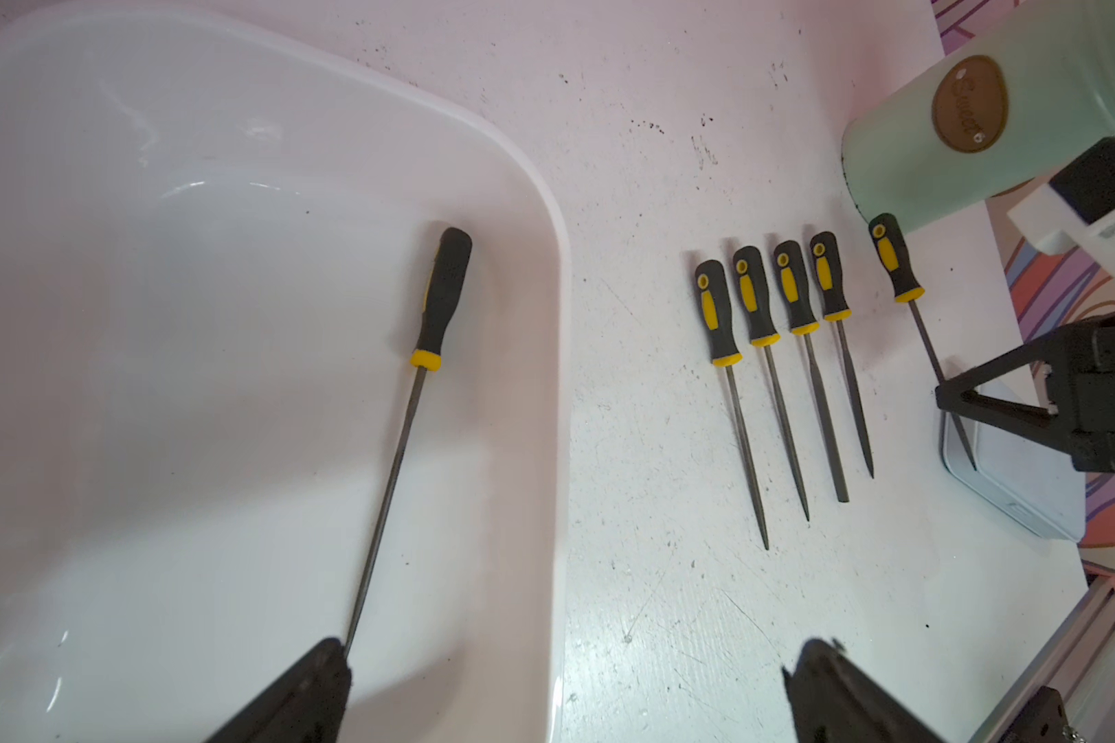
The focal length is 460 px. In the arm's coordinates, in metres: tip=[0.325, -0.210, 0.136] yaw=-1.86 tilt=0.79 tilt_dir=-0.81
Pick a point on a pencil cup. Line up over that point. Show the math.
Pencil cup: at (1044, 87)
Going straight down, the gripper lands at: (442, 580)
Gap right in the image ≈ 0.324 m
Gap up in the image ≈ 0.264 m
Image right, in the arm's axes = (cos(yaw), sin(yaw)) = (cos(-1.86), sin(-1.86)) = (-0.285, -0.958)
Image up, in the arm's axes = (-sin(yaw), cos(yaw)) = (0.958, -0.285)
Move = gap right × image right + gap up × image up = 0.324 × (-0.285, -0.958) + 0.264 × (0.958, -0.285) = (0.161, -0.386) m
Target = tip + move = (0.325, -0.210) + (0.161, -0.386) = (0.486, -0.596) m
Length of the move = √(0.161² + (-0.386)²) = 0.418 m
Already lined up (within 0.02 m)? 0.418 ≥ 0.02, so no
